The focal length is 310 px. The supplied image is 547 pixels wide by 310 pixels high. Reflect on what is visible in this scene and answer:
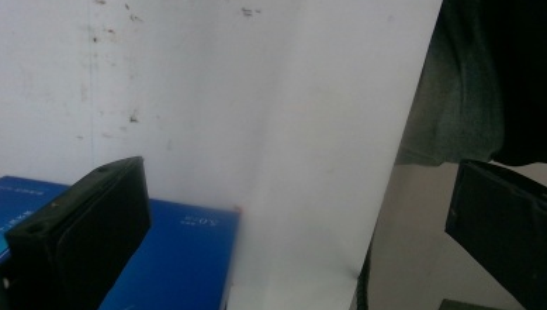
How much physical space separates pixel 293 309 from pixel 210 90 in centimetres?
26.2

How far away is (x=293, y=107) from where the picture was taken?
283 millimetres

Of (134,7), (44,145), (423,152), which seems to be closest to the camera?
(134,7)

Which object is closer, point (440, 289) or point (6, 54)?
point (6, 54)

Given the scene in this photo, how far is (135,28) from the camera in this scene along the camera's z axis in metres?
0.261

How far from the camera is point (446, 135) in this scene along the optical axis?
398mm

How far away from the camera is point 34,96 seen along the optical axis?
0.277 meters

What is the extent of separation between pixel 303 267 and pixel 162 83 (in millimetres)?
239

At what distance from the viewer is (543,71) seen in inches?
12.12

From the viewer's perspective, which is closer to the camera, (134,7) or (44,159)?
(134,7)

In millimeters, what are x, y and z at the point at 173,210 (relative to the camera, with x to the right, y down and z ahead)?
(-99, 55, 297)

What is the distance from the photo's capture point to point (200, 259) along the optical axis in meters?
0.238

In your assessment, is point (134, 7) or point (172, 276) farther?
point (134, 7)

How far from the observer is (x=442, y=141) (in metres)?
0.404

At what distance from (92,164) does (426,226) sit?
1105mm

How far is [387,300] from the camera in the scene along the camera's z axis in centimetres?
120.2

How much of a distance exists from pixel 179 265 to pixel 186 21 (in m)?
0.201

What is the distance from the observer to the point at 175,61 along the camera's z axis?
0.884 feet

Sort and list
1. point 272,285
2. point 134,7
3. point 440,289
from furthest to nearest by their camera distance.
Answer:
point 440,289
point 272,285
point 134,7

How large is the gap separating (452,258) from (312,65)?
1.182m

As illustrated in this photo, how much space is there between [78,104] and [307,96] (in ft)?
0.705

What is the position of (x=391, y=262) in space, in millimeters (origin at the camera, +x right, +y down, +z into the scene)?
(438, 400, 1137)

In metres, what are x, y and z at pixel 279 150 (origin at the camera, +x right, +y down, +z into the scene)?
(0.005, -0.005, 0.295)
